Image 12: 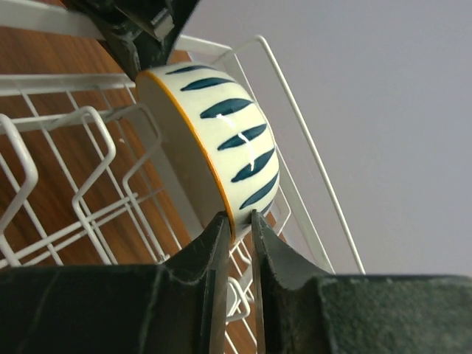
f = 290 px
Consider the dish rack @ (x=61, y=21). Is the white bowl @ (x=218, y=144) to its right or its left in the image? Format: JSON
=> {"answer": "right"}
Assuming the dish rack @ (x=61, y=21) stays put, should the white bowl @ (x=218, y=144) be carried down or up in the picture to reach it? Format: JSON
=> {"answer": "up"}
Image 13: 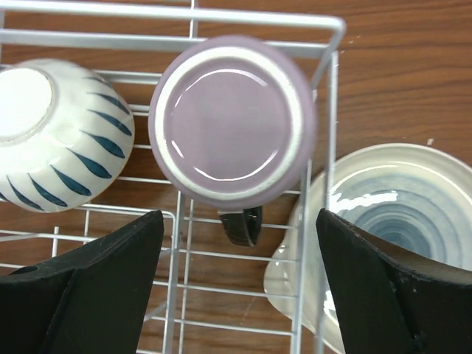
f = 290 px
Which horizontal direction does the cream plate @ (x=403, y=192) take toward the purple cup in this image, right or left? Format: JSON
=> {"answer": "left"}
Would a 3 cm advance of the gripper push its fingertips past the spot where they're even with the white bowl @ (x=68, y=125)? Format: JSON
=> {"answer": false}
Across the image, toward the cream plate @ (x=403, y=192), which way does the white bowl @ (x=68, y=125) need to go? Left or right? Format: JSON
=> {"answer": "right"}
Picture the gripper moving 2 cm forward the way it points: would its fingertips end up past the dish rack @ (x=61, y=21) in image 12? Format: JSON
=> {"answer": false}
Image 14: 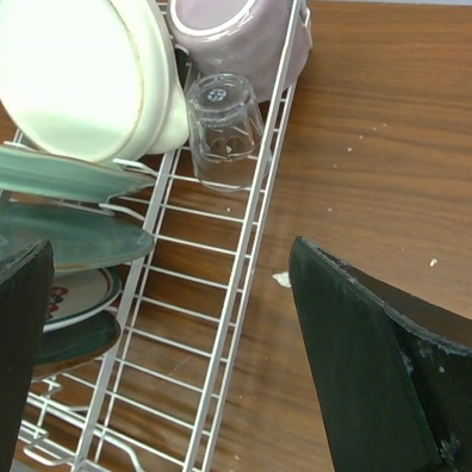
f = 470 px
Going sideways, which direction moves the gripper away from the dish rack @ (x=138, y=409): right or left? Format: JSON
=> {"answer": "right"}
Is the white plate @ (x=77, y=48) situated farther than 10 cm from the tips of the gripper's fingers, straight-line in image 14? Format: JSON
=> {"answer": true}
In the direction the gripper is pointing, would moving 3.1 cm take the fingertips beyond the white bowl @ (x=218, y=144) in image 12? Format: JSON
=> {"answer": true}
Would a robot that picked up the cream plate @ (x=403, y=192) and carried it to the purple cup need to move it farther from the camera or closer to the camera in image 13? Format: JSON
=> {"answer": "closer"}
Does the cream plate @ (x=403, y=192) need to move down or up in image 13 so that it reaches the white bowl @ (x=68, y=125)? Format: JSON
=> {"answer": "up"}
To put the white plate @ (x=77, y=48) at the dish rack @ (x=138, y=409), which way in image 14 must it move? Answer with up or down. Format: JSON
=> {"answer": "down"}
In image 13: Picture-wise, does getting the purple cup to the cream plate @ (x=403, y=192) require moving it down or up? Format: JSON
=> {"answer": "down"}
